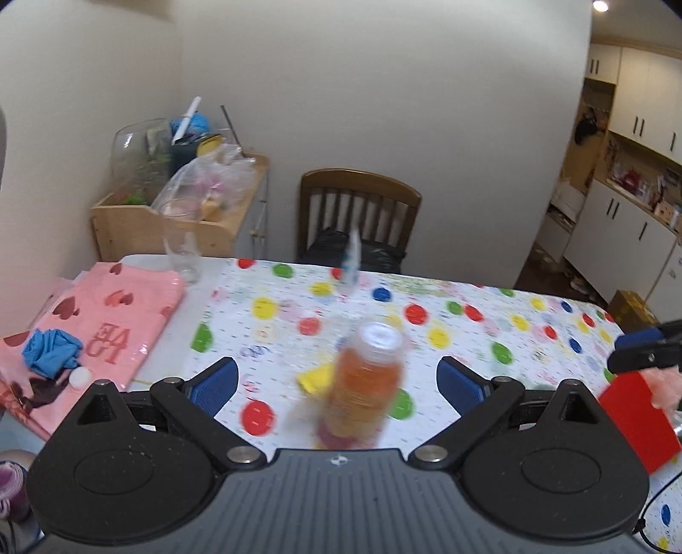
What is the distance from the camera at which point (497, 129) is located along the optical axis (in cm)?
106.2

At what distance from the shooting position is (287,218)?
1.245 m

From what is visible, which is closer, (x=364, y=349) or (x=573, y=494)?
(x=573, y=494)

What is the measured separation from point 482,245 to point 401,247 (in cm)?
45.6

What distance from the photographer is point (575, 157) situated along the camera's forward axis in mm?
2314

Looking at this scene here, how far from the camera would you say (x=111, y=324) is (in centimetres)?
40.8

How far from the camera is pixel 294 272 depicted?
61.1 cm

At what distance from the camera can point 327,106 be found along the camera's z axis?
1001mm

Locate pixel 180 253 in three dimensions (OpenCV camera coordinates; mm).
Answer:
(-279, -55, 513)

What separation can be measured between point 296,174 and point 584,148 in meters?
2.914

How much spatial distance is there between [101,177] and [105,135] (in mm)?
103

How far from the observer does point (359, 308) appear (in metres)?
0.553

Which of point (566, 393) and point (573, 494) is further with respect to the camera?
point (566, 393)

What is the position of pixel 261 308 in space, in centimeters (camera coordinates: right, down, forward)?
(-12.7, 3.9, 51.6)

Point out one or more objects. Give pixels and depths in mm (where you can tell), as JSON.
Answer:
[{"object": "crumpled blue cloth", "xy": [51, 352]}, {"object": "red box", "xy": [640, 422]}, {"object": "yellow sponge", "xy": [316, 377], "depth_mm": 402}, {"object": "blurred bottle", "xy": [367, 384], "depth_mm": 245}, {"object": "pink heart-print bag", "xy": [107, 324], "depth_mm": 406}]

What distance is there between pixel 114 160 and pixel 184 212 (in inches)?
7.89

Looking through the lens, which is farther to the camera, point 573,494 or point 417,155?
point 417,155

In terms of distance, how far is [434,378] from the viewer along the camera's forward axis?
44.6 centimetres
